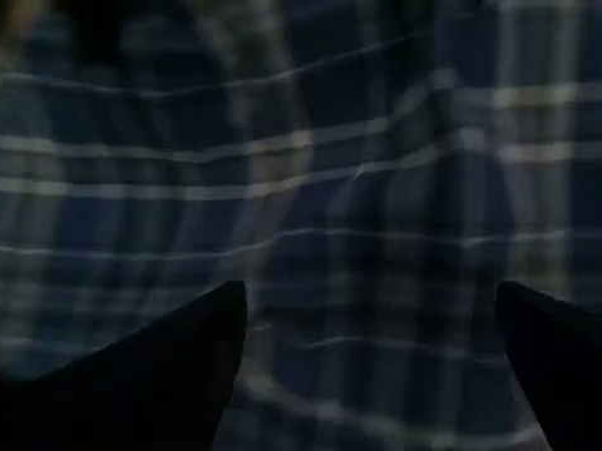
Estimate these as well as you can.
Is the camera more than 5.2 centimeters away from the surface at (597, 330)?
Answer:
Yep.
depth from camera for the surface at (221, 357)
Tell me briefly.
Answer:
Looks like 8.9 centimeters.
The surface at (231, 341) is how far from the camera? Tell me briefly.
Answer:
Roughly 9.4 centimeters.
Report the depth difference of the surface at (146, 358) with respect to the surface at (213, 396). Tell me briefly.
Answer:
Looks like -2.0 centimeters.
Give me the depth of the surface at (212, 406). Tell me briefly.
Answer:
8.6 centimeters or so.
